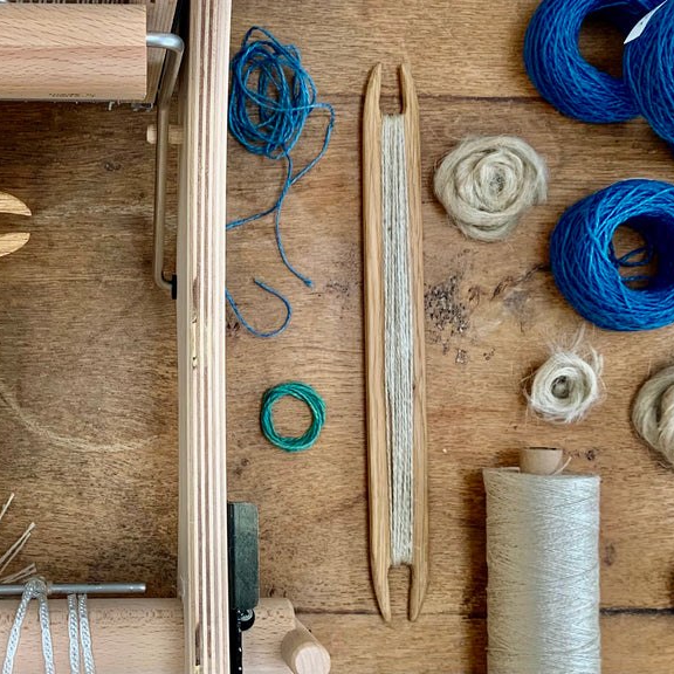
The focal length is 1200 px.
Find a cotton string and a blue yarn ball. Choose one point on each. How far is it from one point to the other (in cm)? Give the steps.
Cotton string: at (397, 331), depth ~ 67.1 cm
Blue yarn ball: at (664, 240), depth ~ 67.4 cm
Offset across the image ~ 15.9 cm
Depth offset = 67.4 - 67.1 = 0.3 cm
Total distance = sqrt(offset across the image**2 + depth offset**2) = sqrt(15.9**2 + 0.3**2) = 15.9 cm
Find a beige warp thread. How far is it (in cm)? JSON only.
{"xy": [492, 185], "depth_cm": 66.6}
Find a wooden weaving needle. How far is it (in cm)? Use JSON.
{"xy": [376, 337], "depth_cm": 67.0}
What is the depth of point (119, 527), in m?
0.661
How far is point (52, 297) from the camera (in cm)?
65.9
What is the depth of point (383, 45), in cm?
68.1
